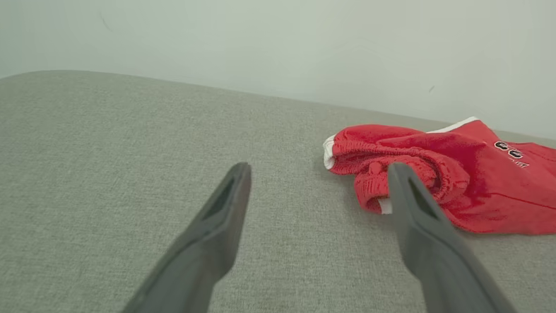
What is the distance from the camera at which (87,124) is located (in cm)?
33.3

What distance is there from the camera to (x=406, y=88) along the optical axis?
2.019 ft

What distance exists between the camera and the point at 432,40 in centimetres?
56.6

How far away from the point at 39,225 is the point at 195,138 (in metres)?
0.136

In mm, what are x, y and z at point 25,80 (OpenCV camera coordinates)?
(-289, -88, 417)

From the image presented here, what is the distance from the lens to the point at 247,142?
1.101 feet

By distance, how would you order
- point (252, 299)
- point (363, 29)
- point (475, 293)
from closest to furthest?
point (475, 293) < point (252, 299) < point (363, 29)

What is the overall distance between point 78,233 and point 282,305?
13.6cm

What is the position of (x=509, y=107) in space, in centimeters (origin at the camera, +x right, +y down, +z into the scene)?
(45.9, -9.7, 63.3)

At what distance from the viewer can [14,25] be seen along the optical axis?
56.3cm

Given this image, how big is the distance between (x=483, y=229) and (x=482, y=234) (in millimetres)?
19

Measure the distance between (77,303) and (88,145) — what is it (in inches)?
5.91

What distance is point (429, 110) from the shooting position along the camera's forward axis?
64.0cm

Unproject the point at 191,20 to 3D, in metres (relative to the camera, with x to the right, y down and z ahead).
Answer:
(-0.137, -0.217, 0.555)

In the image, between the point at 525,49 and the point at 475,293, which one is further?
the point at 525,49

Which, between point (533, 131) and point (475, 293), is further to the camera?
point (533, 131)

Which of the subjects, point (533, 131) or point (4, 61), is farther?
point (533, 131)

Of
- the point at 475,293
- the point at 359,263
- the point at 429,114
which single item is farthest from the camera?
the point at 429,114

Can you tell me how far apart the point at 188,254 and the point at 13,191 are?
245mm

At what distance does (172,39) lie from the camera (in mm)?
572

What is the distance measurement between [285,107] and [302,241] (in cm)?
21.8

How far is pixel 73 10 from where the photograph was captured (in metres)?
0.550

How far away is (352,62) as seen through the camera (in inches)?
23.18
